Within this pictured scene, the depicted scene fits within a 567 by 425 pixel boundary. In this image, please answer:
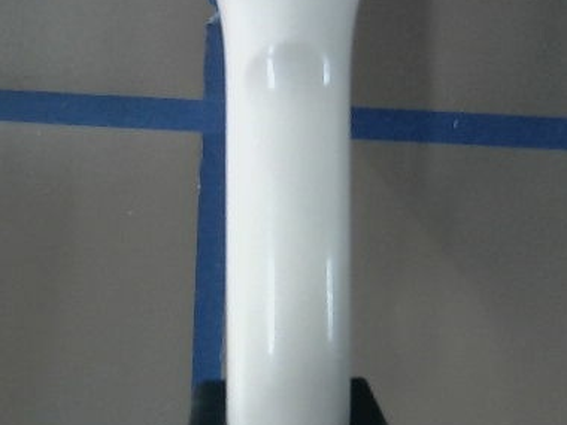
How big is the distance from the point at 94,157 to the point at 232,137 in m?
0.090

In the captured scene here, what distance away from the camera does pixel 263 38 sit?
122mm

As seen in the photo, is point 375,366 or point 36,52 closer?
point 36,52

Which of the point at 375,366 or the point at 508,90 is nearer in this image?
the point at 508,90

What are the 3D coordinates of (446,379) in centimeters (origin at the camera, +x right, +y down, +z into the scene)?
(5.4, 5.6, 24.0)

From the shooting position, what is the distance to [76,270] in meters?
0.218

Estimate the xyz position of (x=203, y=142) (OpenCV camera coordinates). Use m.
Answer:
(-0.024, -0.021, 0.205)

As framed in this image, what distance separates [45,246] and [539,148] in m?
0.155

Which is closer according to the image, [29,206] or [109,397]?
[29,206]

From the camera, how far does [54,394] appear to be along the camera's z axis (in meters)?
0.234

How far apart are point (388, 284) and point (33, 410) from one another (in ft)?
0.419

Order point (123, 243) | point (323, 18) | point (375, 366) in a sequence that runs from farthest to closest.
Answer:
point (375, 366)
point (123, 243)
point (323, 18)

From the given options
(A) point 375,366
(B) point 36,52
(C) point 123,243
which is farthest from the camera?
(A) point 375,366

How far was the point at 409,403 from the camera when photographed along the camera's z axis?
242 mm

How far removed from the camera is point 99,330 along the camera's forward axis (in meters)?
0.226

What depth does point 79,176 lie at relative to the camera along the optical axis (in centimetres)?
20.7

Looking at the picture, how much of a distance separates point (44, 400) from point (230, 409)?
12.8 cm

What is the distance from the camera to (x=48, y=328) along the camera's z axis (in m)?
0.225

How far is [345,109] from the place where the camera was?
0.419 feet

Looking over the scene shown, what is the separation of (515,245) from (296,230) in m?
0.122

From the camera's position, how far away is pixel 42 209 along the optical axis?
0.690ft

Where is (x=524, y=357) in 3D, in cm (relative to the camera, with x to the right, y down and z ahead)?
(8.0, 4.8, 23.8)

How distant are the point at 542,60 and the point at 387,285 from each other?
3.26 inches
